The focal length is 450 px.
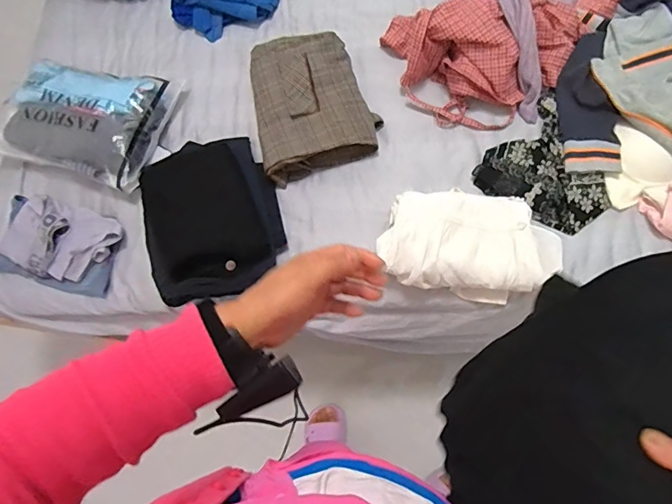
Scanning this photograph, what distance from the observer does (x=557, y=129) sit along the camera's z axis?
0.82m

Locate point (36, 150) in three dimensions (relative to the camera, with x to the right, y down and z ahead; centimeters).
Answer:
(-56.0, -19.3, 90.3)

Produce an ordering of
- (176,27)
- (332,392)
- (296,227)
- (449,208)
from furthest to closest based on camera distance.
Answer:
(332,392)
(176,27)
(296,227)
(449,208)

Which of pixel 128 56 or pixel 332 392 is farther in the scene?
pixel 332 392

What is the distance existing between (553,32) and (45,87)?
988 mm

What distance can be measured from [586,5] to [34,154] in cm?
112.0

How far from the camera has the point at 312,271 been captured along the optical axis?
1.292 ft

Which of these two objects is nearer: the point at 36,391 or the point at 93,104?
the point at 36,391

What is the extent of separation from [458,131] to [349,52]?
11.32 inches

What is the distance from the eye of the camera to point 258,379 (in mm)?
398

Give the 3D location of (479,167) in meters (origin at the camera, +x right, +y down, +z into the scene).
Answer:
(0.269, -0.158, 0.822)

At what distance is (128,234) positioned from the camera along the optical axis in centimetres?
88.3

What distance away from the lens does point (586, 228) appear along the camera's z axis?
77.7 centimetres

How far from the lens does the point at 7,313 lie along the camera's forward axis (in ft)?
3.06

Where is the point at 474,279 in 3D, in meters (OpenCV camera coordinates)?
(0.231, 0.045, 0.735)

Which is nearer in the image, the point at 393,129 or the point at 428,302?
the point at 428,302

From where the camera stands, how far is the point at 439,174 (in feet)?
2.82

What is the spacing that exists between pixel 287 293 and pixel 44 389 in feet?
0.61

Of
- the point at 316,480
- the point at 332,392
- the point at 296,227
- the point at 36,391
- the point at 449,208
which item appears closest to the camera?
the point at 36,391

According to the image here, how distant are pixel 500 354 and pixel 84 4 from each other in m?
1.18

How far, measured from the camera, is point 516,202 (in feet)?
2.48

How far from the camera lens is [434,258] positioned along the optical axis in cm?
73.1

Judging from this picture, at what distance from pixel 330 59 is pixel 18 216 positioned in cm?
64.6
